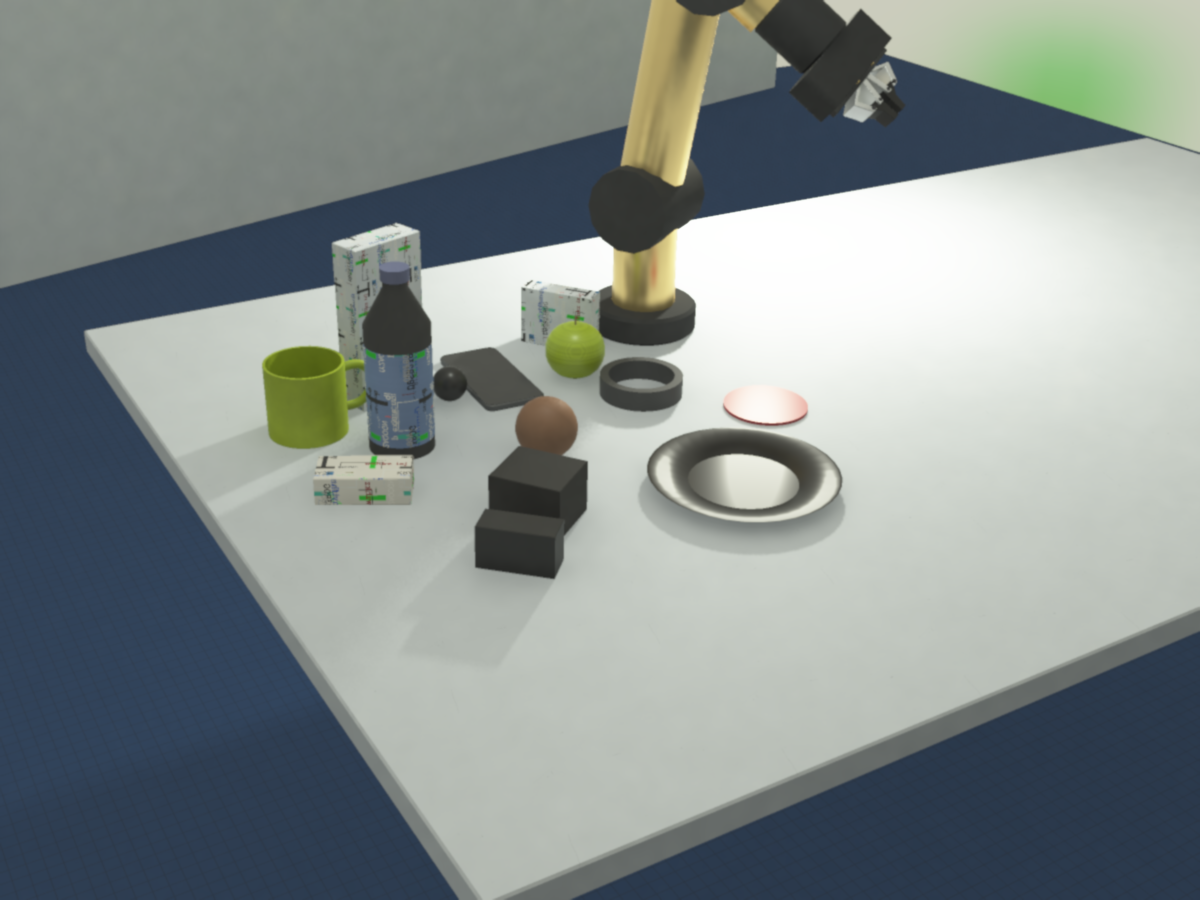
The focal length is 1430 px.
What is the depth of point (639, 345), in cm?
176.6
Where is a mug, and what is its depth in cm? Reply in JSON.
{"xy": [308, 400], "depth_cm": 148.5}
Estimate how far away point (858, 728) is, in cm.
112.5
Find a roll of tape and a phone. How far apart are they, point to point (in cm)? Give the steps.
Roll of tape: at (637, 395), depth: about 159.7 cm
Phone: at (493, 379), depth: about 165.2 cm
Offset in the image plane: about 16.6 cm
Depth offset = 165.2 - 159.7 = 5.5 cm
Distance = sqrt(offset in the image plane^2 + depth offset^2) = sqrt(16.6^2 + 5.5^2) = 17.5 cm
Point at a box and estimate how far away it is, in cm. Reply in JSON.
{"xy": [554, 308], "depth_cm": 173.2}
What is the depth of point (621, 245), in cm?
172.3
